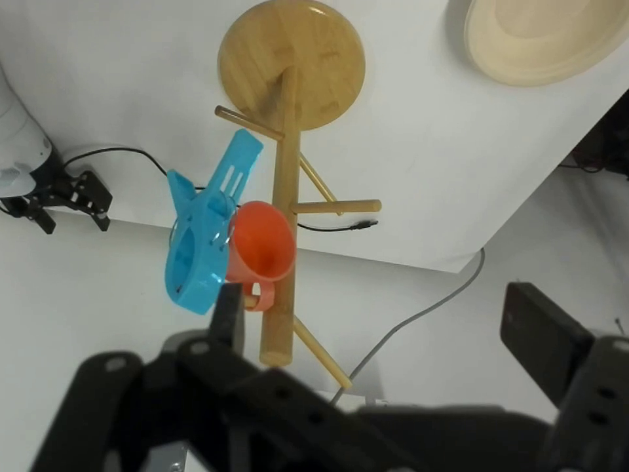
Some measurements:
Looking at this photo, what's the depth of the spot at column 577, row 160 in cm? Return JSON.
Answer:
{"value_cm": 111.2}
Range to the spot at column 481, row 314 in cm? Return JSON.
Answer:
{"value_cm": 88.0}
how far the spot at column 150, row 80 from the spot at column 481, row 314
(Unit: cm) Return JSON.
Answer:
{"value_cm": 67.1}
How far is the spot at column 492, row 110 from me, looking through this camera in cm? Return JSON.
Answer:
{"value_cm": 59.1}
